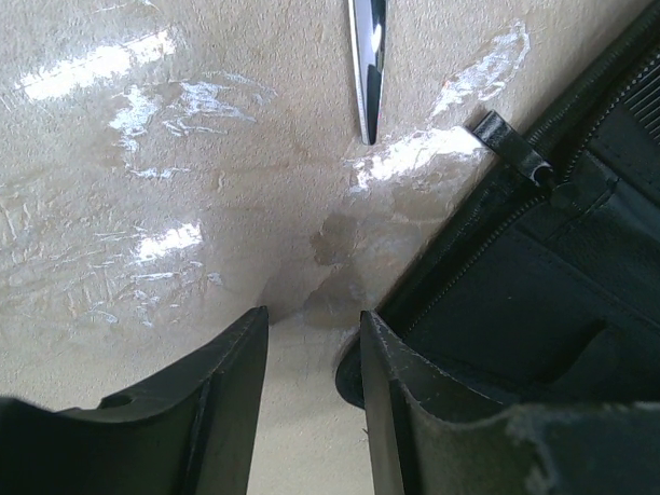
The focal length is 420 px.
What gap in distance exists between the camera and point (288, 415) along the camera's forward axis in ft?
0.576

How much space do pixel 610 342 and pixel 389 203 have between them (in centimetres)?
11.2

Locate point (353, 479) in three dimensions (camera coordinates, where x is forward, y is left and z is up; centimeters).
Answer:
(20.0, -1.1, -11.2)

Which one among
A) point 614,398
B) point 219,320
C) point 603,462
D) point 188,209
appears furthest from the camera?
point 614,398

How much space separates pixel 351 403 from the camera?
17.3cm

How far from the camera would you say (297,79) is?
11.6 centimetres

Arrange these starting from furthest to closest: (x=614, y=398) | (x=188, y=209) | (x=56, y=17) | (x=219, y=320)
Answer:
(x=614, y=398) → (x=219, y=320) → (x=188, y=209) → (x=56, y=17)

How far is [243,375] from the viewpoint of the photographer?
10.5 centimetres

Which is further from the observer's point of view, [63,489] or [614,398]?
[614,398]

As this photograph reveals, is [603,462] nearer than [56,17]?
Yes

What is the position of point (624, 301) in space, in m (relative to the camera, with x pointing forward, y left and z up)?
(0.157, -0.112, -0.021)

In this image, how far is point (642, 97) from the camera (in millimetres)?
118

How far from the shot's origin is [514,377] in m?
0.170

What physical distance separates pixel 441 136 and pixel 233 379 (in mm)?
91

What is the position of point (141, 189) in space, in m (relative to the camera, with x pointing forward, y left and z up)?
(0.126, 0.056, 0.017)

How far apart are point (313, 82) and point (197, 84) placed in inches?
1.24

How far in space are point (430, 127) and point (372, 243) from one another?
0.042 metres

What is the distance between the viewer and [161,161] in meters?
0.123

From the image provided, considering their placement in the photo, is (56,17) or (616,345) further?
(616,345)

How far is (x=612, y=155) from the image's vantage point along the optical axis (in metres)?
0.125

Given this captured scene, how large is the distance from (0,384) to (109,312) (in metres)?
0.053

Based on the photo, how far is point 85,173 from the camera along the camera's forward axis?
0.122 metres
